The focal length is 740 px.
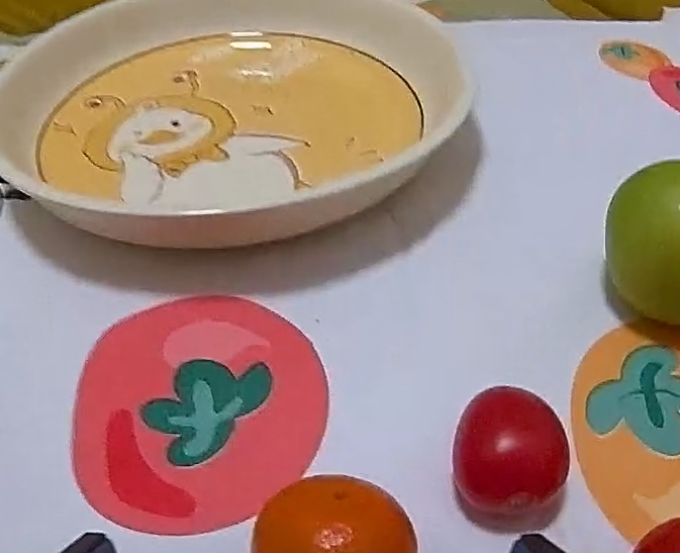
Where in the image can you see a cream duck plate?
(438, 100)

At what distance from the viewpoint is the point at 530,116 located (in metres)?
0.326

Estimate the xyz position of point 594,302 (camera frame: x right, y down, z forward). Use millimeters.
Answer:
(85, 7, 242)

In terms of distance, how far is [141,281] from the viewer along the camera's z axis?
0.247 metres

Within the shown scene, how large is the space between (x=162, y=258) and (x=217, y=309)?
0.033 meters

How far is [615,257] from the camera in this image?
0.228m

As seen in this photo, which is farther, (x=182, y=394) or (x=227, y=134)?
(x=227, y=134)

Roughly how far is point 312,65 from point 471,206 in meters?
0.115

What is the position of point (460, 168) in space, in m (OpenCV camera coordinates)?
(0.047, -0.043, 0.294)

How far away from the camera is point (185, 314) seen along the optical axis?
0.772ft

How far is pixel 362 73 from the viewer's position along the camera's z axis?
33.5 cm

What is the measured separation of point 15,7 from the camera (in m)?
0.837

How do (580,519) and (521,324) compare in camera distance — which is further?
(521,324)

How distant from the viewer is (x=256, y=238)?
0.781 ft

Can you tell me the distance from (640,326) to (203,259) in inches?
5.81

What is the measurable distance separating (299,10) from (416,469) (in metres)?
0.247

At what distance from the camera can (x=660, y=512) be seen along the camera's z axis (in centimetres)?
18.4

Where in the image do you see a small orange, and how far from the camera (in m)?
(333, 552), 0.149 m

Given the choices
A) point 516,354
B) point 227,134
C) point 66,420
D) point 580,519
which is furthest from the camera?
point 227,134
